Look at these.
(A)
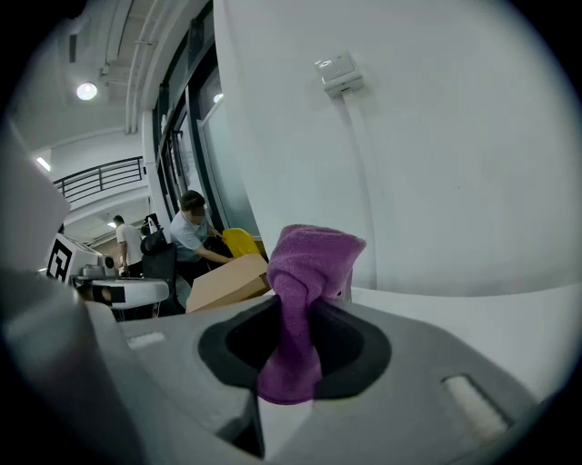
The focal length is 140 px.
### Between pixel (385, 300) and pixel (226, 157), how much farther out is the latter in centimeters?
77.1

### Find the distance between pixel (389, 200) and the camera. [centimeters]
25.1

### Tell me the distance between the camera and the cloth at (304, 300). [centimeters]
9.2

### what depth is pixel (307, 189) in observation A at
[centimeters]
34.9

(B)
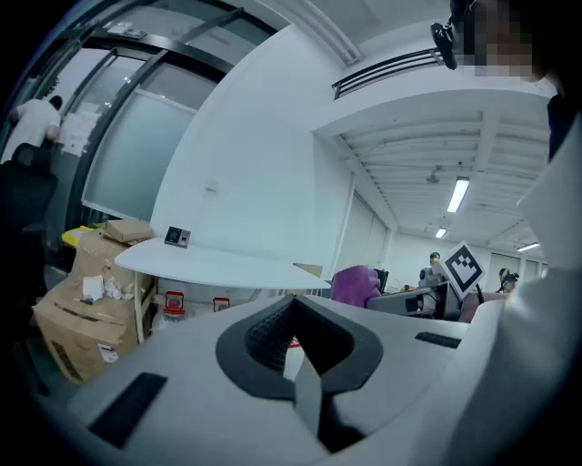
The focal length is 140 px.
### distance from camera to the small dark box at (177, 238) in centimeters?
79.0

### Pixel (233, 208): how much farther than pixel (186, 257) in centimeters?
50.5

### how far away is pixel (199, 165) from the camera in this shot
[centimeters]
92.7

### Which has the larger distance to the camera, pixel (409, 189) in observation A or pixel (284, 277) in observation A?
pixel (409, 189) in observation A

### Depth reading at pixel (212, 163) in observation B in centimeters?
98.9

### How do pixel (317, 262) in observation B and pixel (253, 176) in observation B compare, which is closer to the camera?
pixel (253, 176) in observation B

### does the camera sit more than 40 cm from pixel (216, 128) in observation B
Yes

